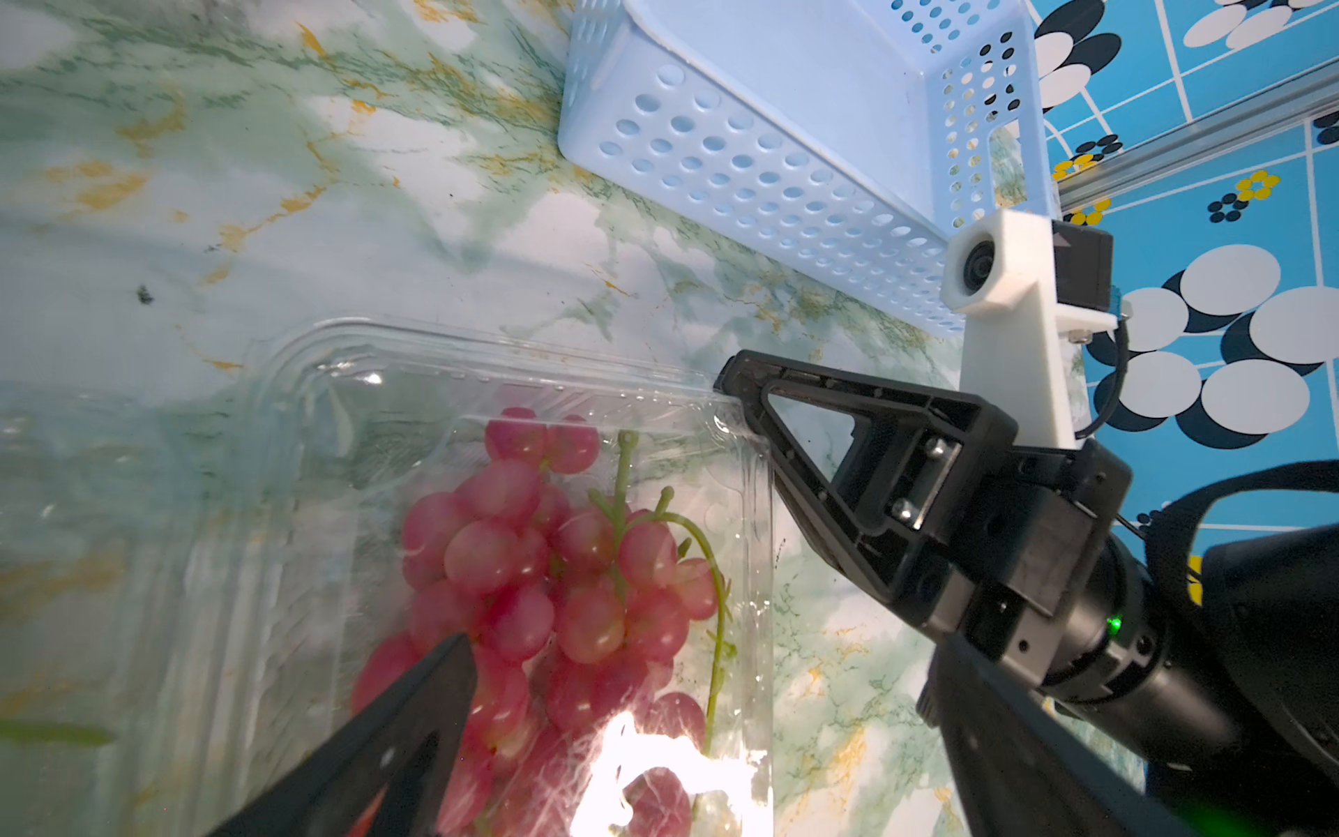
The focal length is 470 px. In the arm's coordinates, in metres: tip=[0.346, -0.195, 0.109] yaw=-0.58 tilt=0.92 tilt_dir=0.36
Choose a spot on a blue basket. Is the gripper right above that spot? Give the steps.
Blue basket: at (895, 164)
Spot straight below the gripper: (529, 592)
Gap right in the image ≈ 0.262 m
Gap up in the image ≈ 0.276 m
Image right, in the arm's axes = (cos(yaw), sin(yaw)) = (cos(-0.58), sin(-0.58)) = (0.836, -0.548)
Image up, in the arm's axes = (-sin(yaw), cos(yaw)) = (0.548, 0.836)
Move = gap right × image right + gap up × image up = 0.262 × (0.836, -0.548) + 0.276 × (0.548, 0.836) = (0.370, 0.087) m
Goal = tip + move = (0.346, -0.195) + (0.370, 0.087) = (0.716, -0.108) m
Length of the move = √(0.370² + 0.087²) = 0.380 m
Lined up (within 0.02 m)? 0.380 ≥ 0.02, so no
